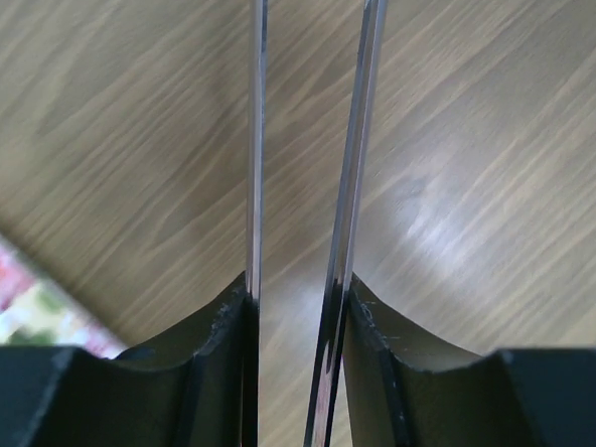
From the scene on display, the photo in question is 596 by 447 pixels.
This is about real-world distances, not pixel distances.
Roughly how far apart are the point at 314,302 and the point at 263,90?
110 mm

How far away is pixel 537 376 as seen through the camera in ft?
0.10

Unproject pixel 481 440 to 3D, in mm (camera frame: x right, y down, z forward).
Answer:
(18, 22, 38)

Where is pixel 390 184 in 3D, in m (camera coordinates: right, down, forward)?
(0.047, -0.020, 0.202)

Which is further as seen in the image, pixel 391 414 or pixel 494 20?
pixel 494 20

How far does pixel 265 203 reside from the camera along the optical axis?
198mm

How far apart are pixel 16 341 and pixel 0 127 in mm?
103

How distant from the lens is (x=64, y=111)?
184 millimetres

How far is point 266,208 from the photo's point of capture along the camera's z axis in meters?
0.20

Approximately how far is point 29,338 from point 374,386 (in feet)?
0.62

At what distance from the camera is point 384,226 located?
20.5cm

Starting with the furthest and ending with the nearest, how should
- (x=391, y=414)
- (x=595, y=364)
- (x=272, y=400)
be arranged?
1. (x=272, y=400)
2. (x=391, y=414)
3. (x=595, y=364)

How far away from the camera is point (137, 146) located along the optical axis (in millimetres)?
189

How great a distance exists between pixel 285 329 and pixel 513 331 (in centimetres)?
13.1

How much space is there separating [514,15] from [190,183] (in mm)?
181

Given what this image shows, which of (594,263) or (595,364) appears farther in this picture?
(594,263)

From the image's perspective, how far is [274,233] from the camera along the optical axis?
0.20 metres

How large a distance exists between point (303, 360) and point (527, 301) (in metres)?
0.13

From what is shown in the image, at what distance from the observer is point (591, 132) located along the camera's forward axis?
0.680ft

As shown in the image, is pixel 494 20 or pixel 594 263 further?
pixel 594 263

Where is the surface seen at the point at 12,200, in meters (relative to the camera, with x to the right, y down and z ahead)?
(-0.136, -0.011, 0.187)

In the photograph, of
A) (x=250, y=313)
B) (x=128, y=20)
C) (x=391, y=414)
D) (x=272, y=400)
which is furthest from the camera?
(x=272, y=400)

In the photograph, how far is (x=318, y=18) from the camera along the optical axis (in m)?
0.19
